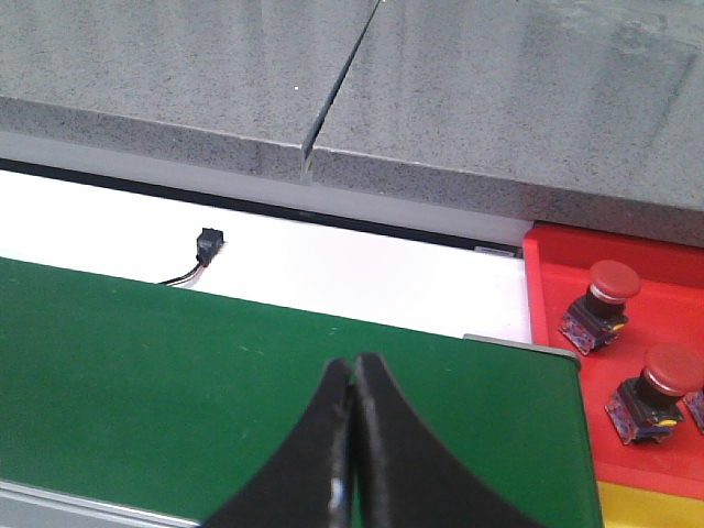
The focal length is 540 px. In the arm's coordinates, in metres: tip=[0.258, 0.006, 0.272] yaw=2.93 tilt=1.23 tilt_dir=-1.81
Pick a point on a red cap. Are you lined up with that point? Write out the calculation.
Red cap: at (673, 369)
Going straight down, the gripper lands: below the picture
Error right in the picture ≈ 0.217 m
Error up in the picture ≈ 0.153 m
Picture right, in the arm's axes = (cos(yaw), sin(yaw)) = (cos(2.93), sin(2.93)) = (-0.978, 0.210)
Picture up, in the arm's axes = (-sin(yaw), cos(yaw)) = (-0.210, -0.978)
Move = error right * picture right + error up * picture up = 0.217 * (-0.978, 0.210) + 0.153 * (-0.210, -0.978) = (-0.244, -0.104) m
Goal = tip + move = (0.258, 0.006) + (-0.244, -0.104) = (0.014, -0.098) m
Distance to move = sqrt((-0.244)^2 + (-0.104)^2) = 0.265 m
Lined up (within 0.02 m)? 0.265 >= 0.02, so no
